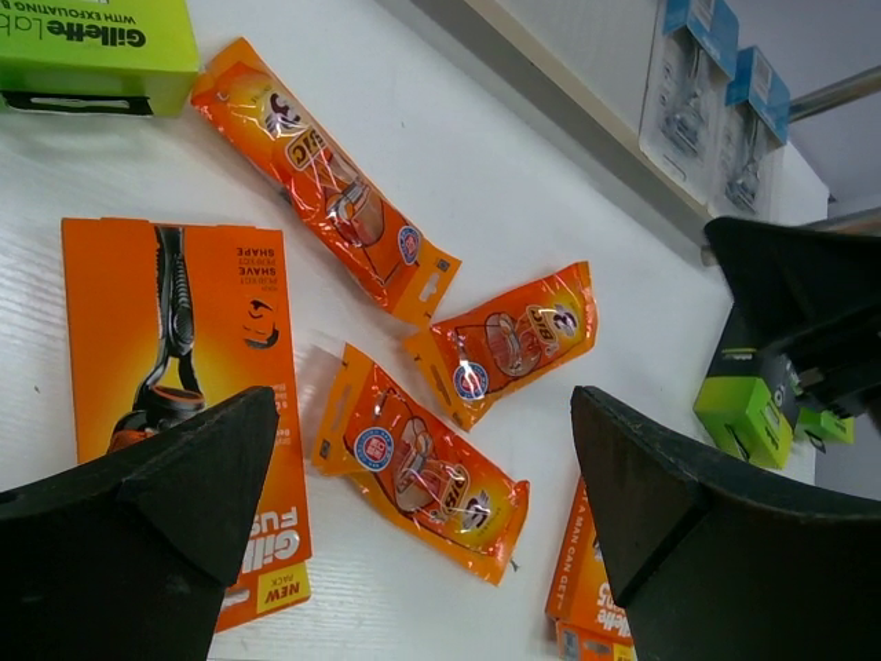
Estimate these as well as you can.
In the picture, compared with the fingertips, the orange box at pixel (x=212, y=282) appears higher.
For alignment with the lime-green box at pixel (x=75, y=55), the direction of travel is left.
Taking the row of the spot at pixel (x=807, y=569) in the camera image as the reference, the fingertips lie above it.
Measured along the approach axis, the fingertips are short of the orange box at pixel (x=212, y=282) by 10.5cm.
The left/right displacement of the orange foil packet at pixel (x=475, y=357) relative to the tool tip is 2.8cm to the right.
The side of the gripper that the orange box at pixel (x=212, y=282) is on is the left.
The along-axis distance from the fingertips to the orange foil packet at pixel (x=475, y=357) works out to 13.9cm.
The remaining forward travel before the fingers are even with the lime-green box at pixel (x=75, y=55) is 14.1cm.
